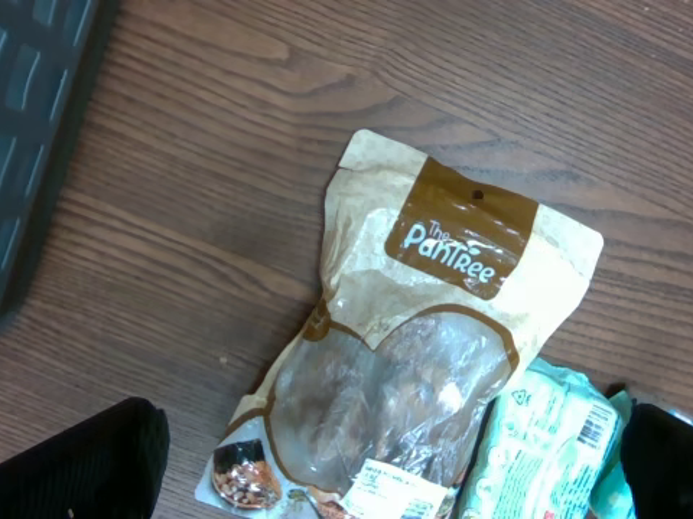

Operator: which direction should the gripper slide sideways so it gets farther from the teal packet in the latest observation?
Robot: left
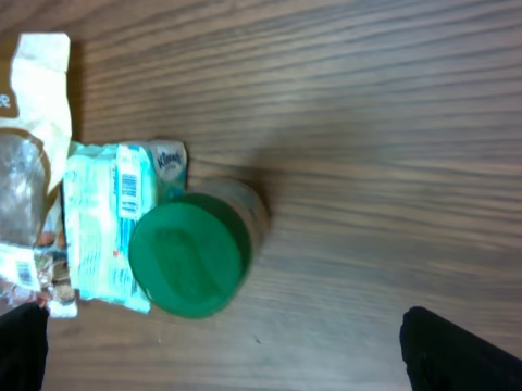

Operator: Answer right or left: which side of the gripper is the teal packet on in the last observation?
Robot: left
